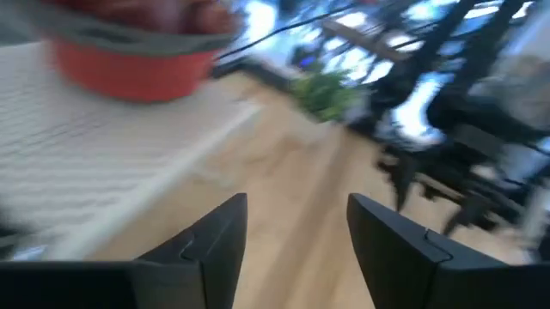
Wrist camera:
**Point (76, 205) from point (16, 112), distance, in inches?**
4.0 in or so.

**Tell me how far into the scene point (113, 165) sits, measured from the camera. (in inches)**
I'd estimate 7.7 in.

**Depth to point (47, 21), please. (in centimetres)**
It's 16.7 cm away.

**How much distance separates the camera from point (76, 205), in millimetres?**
Approximately 167 mm.

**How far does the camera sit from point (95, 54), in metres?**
Around 0.196 m.

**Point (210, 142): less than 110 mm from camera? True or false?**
false

